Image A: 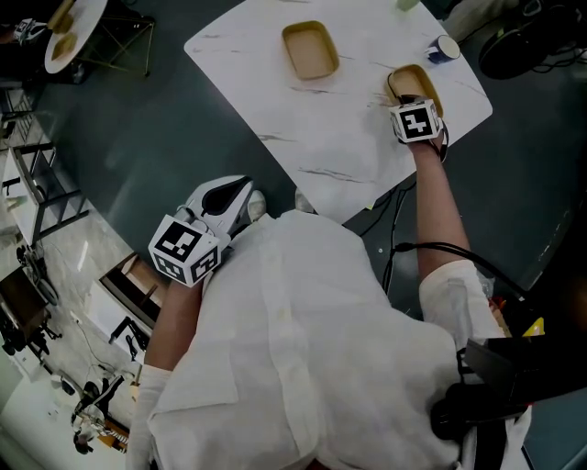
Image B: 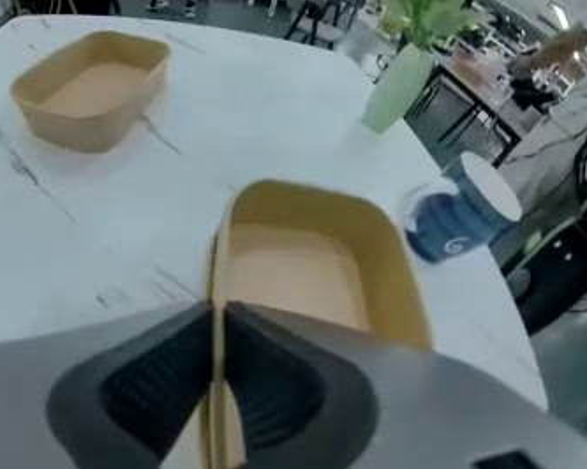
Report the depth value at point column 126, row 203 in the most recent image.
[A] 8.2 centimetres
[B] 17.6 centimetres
[B]
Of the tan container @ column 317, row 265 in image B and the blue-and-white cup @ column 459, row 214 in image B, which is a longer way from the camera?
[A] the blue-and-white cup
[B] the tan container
[A]
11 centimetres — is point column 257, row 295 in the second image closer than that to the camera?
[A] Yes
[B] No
[B]
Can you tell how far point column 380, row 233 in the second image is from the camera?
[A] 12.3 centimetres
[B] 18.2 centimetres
[B]
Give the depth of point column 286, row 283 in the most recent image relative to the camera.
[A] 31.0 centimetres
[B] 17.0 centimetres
[B]
